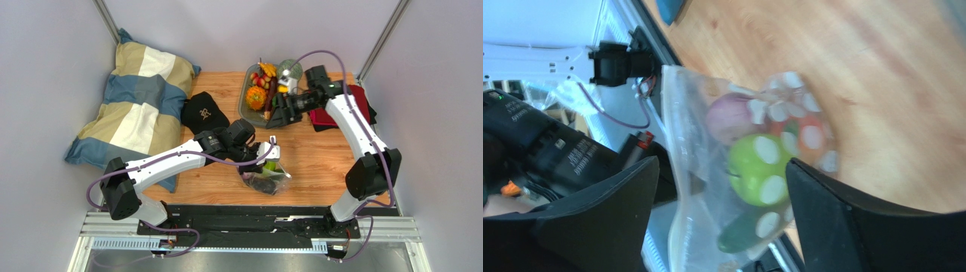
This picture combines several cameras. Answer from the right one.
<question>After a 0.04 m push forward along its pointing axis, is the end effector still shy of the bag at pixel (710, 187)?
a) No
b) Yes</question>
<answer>a</answer>
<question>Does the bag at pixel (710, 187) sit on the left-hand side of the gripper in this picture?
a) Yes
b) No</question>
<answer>a</answer>
